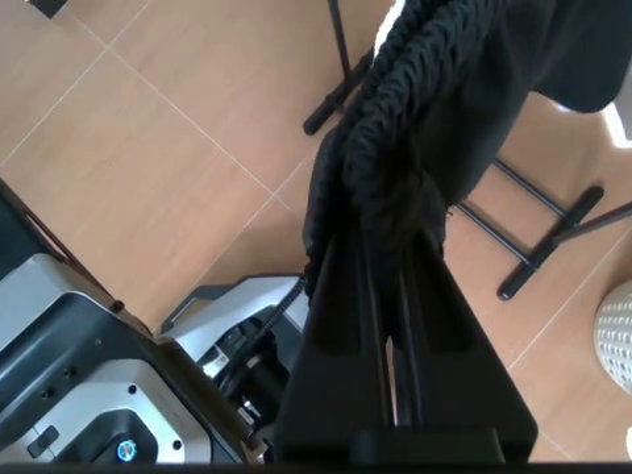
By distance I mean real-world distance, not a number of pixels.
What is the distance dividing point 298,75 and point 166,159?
0.497 metres

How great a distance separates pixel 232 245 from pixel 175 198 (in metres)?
0.244

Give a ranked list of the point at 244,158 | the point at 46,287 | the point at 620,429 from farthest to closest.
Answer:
the point at 244,158 > the point at 620,429 > the point at 46,287

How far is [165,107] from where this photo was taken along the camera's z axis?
1.422 meters

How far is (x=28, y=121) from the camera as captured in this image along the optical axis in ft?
4.916

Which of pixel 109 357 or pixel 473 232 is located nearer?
pixel 109 357

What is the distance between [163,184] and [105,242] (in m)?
0.254

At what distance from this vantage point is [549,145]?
1.162 m

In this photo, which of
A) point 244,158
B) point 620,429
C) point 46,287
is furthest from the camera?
point 244,158

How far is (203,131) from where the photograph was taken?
138.4cm

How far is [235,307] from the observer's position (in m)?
1.018

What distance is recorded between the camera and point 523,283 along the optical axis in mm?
1099

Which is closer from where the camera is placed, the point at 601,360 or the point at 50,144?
the point at 601,360

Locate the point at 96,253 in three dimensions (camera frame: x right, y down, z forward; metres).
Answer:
(-0.679, 0.051, 1.373)

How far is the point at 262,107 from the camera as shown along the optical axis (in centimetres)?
136.3

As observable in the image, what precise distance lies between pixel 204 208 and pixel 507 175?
90.3 cm

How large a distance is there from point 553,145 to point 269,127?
0.844 meters

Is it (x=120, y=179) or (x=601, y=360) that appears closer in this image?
(x=601, y=360)

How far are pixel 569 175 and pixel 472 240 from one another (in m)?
0.325

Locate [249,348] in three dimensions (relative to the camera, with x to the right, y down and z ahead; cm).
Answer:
(-15.4, 26.3, 102.1)

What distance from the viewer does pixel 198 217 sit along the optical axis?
1337mm

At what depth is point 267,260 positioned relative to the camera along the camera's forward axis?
127.7 cm

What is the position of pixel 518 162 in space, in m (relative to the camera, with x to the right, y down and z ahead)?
(0.578, -0.213, 1.174)
